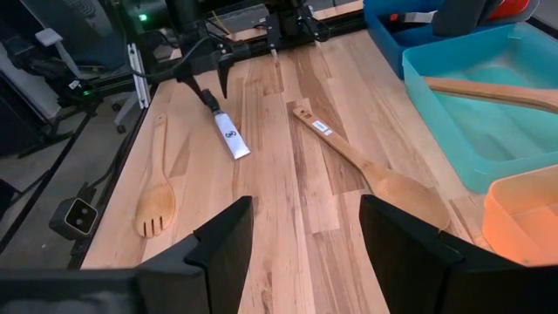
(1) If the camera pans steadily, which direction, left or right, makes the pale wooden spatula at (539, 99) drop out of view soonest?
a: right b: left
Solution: b
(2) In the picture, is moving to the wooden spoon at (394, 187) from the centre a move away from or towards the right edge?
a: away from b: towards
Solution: b
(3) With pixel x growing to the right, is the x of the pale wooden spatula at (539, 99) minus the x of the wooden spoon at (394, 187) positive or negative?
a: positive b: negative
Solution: a
